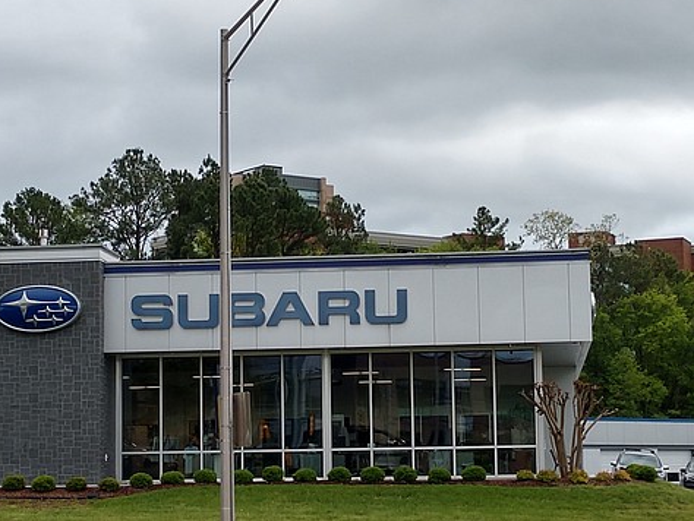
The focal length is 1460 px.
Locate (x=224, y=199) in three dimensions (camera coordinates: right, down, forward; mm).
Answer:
(-1716, -852, 20499)

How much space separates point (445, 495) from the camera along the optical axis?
1600 inches

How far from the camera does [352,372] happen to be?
4682 cm

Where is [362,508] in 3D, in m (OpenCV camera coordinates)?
(0.41, 6.66, 38.97)

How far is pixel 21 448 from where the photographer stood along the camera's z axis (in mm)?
45325

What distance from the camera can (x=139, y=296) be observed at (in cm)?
4633

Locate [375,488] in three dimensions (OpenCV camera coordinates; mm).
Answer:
(824, 6567, 41875)

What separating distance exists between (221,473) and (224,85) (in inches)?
222

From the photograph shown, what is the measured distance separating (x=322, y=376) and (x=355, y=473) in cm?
326

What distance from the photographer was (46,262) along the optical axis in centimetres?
4633

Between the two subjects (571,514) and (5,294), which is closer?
(571,514)

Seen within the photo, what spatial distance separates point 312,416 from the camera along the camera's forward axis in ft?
153

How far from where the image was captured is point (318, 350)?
4647cm

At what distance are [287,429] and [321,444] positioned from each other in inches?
47.7

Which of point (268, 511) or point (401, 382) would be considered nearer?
point (268, 511)

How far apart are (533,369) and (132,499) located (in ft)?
44.7

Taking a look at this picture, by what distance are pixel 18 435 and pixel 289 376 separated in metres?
8.69

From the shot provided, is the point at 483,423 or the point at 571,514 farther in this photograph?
the point at 483,423

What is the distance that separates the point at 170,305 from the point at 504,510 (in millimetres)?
13700

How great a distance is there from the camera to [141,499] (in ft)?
132

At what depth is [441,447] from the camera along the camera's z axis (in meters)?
46.4
